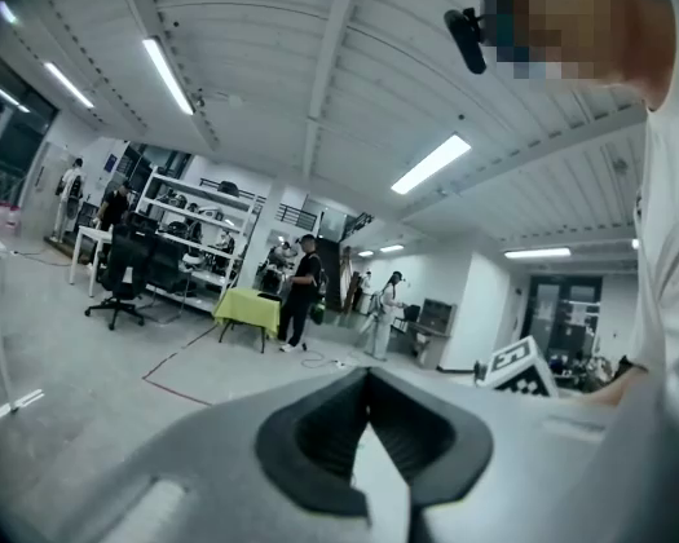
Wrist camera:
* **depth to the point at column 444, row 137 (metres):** 1.8
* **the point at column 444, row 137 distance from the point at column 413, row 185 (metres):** 0.7
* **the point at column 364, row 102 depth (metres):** 1.7
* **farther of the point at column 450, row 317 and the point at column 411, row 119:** point at column 450, row 317
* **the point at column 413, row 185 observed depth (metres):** 2.2
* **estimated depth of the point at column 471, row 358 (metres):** 3.5
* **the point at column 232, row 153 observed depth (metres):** 3.3
